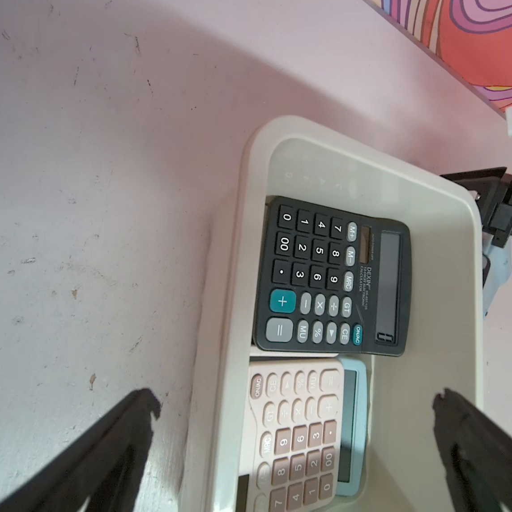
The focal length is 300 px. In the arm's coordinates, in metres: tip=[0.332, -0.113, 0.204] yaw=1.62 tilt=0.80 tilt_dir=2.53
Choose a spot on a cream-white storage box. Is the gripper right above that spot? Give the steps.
Cream-white storage box: at (227, 328)
Where the gripper would land: (236, 372)
Error right in the picture ≈ -0.004 m
Error up in the picture ≈ 0.018 m
Picture right, in the arm's axes = (cos(yaw), sin(yaw)) = (cos(1.62), sin(1.62)) = (-0.049, 0.999)
Picture up, in the arm's axes = (-sin(yaw), cos(yaw)) = (-0.999, -0.049)
Move = error right × picture right + error up × picture up = -0.004 × (-0.049, 0.999) + 0.018 × (-0.999, -0.049) = (-0.018, -0.005) m
Target = tip + move = (0.332, -0.113) + (-0.018, -0.005) = (0.314, -0.118) m
Length of the move = √((-0.018)² + (-0.005)²) = 0.019 m
Lined up (within 0.02 m)? 0.019 < 0.02, so yes
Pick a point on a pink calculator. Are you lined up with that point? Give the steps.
Pink calculator: at (297, 436)
Where the gripper would land: (236, 372)
Error right in the picture ≈ 0.097 m
Error up in the picture ≈ -0.085 m
Picture right, in the arm's axes = (cos(yaw), sin(yaw)) = (cos(1.62), sin(1.62)) = (-0.049, 0.999)
Picture up, in the arm's axes = (-sin(yaw), cos(yaw)) = (-0.999, -0.049)
Move = error right × picture right + error up × picture up = 0.097 × (-0.049, 0.999) + (-0.085) × (-0.999, -0.049) = (0.080, 0.101) m
Target = tip + move = (0.332, -0.113) + (0.080, 0.101) = (0.412, -0.012) m
Length of the move = √(0.080² + 0.101²) = 0.129 m
Lined up (within 0.02 m)? 0.129 ≥ 0.02, so no
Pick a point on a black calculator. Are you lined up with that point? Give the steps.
Black calculator: at (329, 273)
Where the gripper would land: (236, 372)
Error right in the picture ≈ 0.114 m
Error up in the picture ≈ 0.045 m
Picture right, in the arm's axes = (cos(yaw), sin(yaw)) = (cos(1.62), sin(1.62)) = (-0.049, 0.999)
Picture up, in the arm's axes = (-sin(yaw), cos(yaw)) = (-0.999, -0.049)
Move = error right × picture right + error up × picture up = 0.114 × (-0.049, 0.999) + 0.045 × (-0.999, -0.049) = (-0.051, 0.112) m
Target = tip + move = (0.332, -0.113) + (-0.051, 0.112) = (0.281, -0.001) m
Length of the move = √((-0.051)² + 0.112²) = 0.123 m
Lined up (within 0.02 m)? 0.123 ≥ 0.02, so no
